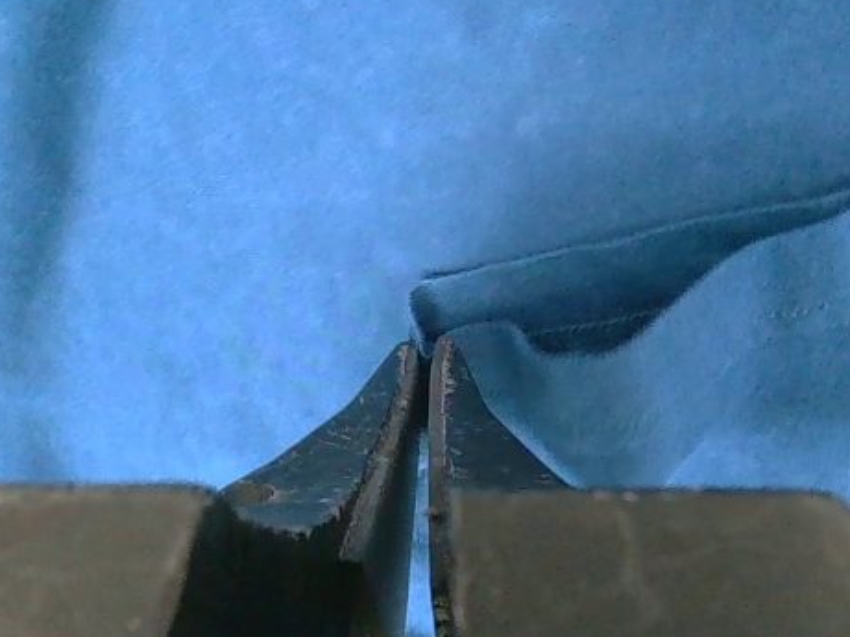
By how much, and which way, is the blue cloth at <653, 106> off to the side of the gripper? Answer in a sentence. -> The sideways correction needed to align the end effector with the blue cloth at <653, 106> is 4.1 centimeters to the right.
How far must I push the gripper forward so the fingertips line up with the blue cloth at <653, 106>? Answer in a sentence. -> Along the tool axis, the blue cloth at <653, 106> sits beyond the tool tip by 2.4 centimeters.
